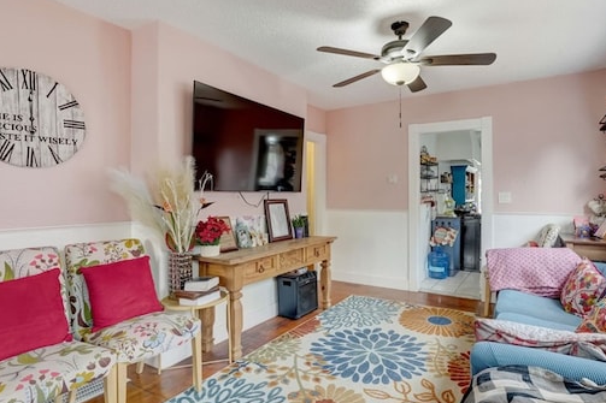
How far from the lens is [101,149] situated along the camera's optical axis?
8.77ft

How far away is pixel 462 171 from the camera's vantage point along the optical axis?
664cm

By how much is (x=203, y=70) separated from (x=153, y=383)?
93.8 inches

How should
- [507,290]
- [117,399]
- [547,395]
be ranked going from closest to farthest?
[547,395] → [117,399] → [507,290]

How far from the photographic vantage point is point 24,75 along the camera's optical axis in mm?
2292

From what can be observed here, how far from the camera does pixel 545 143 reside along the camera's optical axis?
3525mm

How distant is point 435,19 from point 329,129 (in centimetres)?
324

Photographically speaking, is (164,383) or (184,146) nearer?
(164,383)

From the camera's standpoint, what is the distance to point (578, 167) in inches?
132

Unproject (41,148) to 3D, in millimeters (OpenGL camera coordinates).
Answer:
(-1638, 334, -2360)

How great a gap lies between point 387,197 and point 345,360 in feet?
8.26

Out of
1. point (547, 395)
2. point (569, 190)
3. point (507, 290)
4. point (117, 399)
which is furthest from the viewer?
point (569, 190)

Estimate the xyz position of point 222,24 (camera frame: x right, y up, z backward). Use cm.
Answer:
(-59, 132, -267)

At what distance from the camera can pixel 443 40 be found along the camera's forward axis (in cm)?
272

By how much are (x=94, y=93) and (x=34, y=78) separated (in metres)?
0.35

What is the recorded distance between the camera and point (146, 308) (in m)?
2.29

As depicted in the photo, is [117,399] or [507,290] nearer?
[117,399]

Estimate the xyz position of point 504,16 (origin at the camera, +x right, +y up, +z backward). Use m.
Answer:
(1.42, 1.30, -2.32)

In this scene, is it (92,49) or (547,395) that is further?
(92,49)

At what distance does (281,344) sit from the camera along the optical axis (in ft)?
9.47

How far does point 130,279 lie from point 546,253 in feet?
10.2

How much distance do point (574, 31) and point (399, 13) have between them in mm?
1433

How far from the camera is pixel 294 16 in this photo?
2478 millimetres
